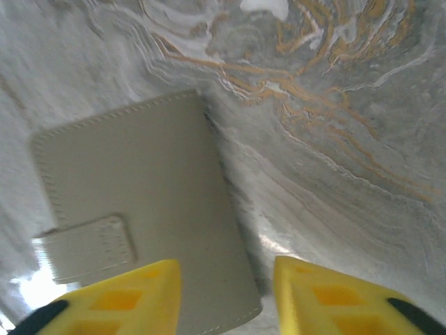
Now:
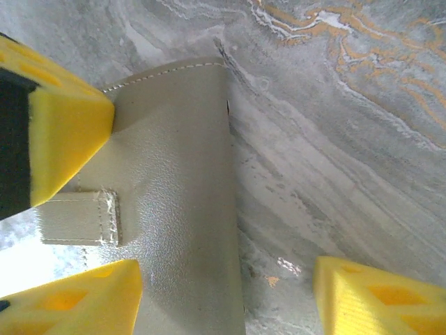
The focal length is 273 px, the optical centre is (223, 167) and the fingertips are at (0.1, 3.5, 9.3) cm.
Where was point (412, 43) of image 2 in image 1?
[330, 104]
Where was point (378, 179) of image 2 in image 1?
[318, 201]
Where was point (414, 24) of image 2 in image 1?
[330, 91]
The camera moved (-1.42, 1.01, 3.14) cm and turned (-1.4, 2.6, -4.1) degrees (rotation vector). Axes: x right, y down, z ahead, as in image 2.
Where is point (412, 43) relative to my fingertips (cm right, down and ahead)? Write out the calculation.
Same point in image 1: (330, 104)
Lens distortion: small
Corrected for the turn = (330, 104) rotated by (1.4, -2.6, 4.1) degrees = (321, 105)
Parallax in x = 321 - 412 = -91 px
Pixels from centre = 321 - 223 = 98 px
Depth = (focal length × move right - pixels from centre × move ahead) / parallax = (273 × (-1.42) - 98 × 3.14) / (-91) = (-387.66 - 307.72) / (-91) = -695.38 / (-91) = 7.6 cm
Right of the camera = (x - centre x) × depth / focal length = (412 - 223) × 7.6 / 273 = 5.3 cm
Down from the camera = (y - centre y) × depth / focal length = (43 - 167) × 7.6 / 273 = -3.5 cm
From the fingertips = (right, down, depth) - fingertips = (5.3, -3.5, 7.6) - (0.1, 3.5, 9.3) = (5.2, -7.0, -1.7) cm
If I closed now, would that point be between the fingertips? no
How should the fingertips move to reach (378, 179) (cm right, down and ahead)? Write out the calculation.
Same point in image 1: (318, 201)
Lens distortion: small
Corrected for the turn = (318, 201) rotated by (1.4, -2.6, 4.1) degrees = (302, 200)
Parallax in x = 302 - 378 = -76 px
Pixels from centre = 302 - 223 = 79 px
Depth = (focal length × move right - pixels from centre × move ahead) / parallax = (273 × (-1.42) - 79 × 3.14) / (-76) = (-387.66 - 248.06) / (-76) = -635.72 / (-76) = 8.4 cm
Right of the camera = (x - centre x) × depth / focal length = (378 - 223) × 8.4 / 273 = 4.8 cm
Down from the camera = (y - centre y) × depth / focal length = (179 - 167) × 8.4 / 273 = 0.4 cm
From the fingertips = (right, down, depth) - fingertips = (4.8, 0.4, 8.4) - (0.1, 3.5, 9.3) = (4.7, -3.1, -0.9) cm
If I closed now, would that point be between the fingertips? no
